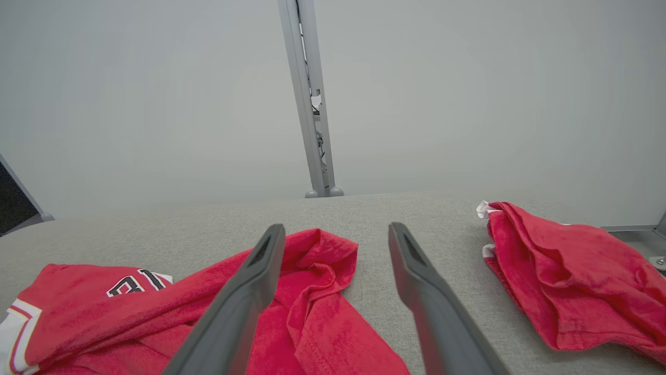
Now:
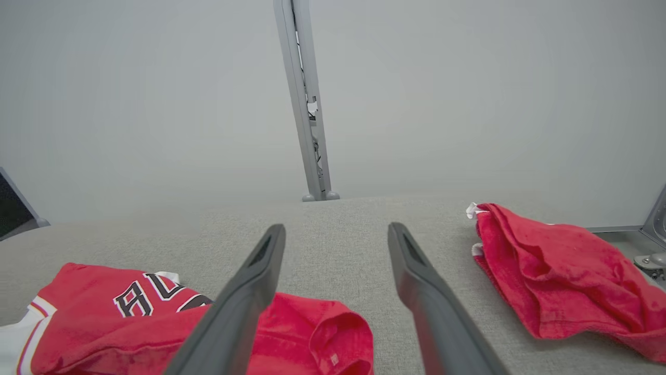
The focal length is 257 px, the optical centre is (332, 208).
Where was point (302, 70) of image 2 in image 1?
[305, 62]
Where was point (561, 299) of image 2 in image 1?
[581, 307]
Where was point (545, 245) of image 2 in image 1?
[563, 248]
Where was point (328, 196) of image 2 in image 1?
[331, 192]
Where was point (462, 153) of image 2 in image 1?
[470, 149]
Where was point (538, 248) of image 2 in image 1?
[556, 251]
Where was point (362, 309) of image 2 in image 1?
[365, 313]
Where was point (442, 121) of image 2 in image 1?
[450, 116]
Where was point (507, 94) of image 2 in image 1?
[518, 87]
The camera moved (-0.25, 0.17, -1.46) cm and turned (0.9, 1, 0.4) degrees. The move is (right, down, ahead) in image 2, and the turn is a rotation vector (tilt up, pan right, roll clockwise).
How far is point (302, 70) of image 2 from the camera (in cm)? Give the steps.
Match in image 1: (305, 62)
Lens distortion: small
Without the rotation = (305, 62) rotated by (-0.9, -1, -0.4) degrees = (300, 67)
Disparity in y = 67 - 70 = -3 px, too small to triangulate
Depth by eye ≈ 60.5 cm
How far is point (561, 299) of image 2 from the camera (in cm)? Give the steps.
Match in image 1: (581, 307)
Lens distortion: too large to triangulate
Depth by eye ≈ 18.7 cm
